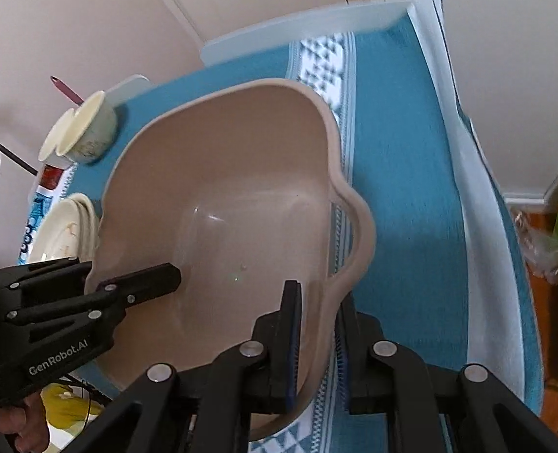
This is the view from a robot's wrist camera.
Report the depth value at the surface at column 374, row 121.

The z-distance from the camera to the surface at column 374, row 121 is 21.8 cm.

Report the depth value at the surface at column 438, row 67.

The z-distance from the camera to the surface at column 438, row 67 is 18.0 cm.

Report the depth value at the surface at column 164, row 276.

The z-distance from the camera to the surface at column 164, row 276 is 17.5 cm.

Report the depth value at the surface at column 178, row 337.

The z-distance from the camera to the surface at column 178, row 337 is 17.5 cm.

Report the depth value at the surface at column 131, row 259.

The z-distance from the camera to the surface at column 131, row 259 is 17.1 cm.

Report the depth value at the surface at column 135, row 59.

The z-distance from the camera to the surface at column 135, row 59 is 103.7 cm.

